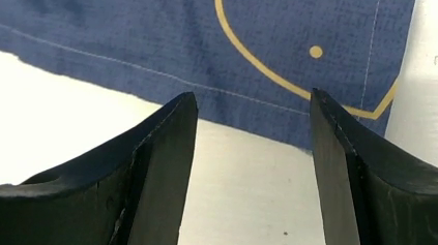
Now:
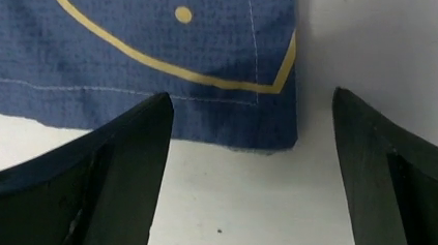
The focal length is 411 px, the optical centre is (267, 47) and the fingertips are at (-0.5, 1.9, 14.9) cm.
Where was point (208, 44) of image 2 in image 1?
[328, 76]
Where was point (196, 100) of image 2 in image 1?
[307, 115]
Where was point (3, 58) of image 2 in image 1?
[165, 55]
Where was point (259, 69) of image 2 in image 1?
[364, 100]
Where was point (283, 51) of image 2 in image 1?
[386, 89]
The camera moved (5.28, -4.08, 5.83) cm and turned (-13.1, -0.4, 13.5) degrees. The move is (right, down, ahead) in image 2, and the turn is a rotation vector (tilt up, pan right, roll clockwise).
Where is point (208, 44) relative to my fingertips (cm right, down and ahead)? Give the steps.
Match in image 1: (328, 76)
Lens distortion: small
With the camera's turn undone = (328, 76) rotated by (13.1, 0.4, -13.5) degrees = (326, -33)
Disparity in x = 326 - 208 = 118 px
Pixels from centre = 326 - 267 = 59 px
Depth = (focal length × move right - pixels from centre × move ahead) / disparity = (411 × 5.28 - 59 × 5.83) / 118 = (2170.08 - 343.97) / 118 = 1826.11 / 118 = 15.5 cm
Right of the camera = (x - centre x) × depth / focal length = (208 - 267) × 15.5 / 411 = -2.2 cm
Down from the camera = (y - centre y) × depth / focal length = (44 - 47) × 15.5 / 411 = -0.1 cm
From the fingertips = (right, down, depth) - fingertips = (-2.2, -0.1, 15.5) - (-0.5, 1.9, 14.9) = (-1.7, -2.0, 0.6) cm
Between the fingers? no
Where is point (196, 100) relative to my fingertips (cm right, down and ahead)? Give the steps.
Match in image 1: (307, 115)
Lens distortion: small
With the camera's turn undone = (307, 115) rotated by (13.1, 0.4, -13.5) degrees = (313, 10)
Disparity in x = 313 - 196 = 117 px
Pixels from centre = 313 - 267 = 46 px
Depth = (focal length × move right - pixels from centre × move ahead) / disparity = (411 × 5.28 - 46 × 5.83) / 117 = (2170.08 - 268.18) / 117 = 1901.9 / 117 = 16.3 cm
Right of the camera = (x - centre x) × depth / focal length = (196 - 267) × 16.3 / 411 = -2.8 cm
Down from the camera = (y - centre y) × depth / focal length = (100 - 47) × 16.3 / 411 = 2.1 cm
From the fingertips = (right, down, depth) - fingertips = (-2.8, 2.1, 16.3) - (-0.5, 1.9, 14.9) = (-2.3, 0.2, 1.4) cm
Between the fingers? maybe
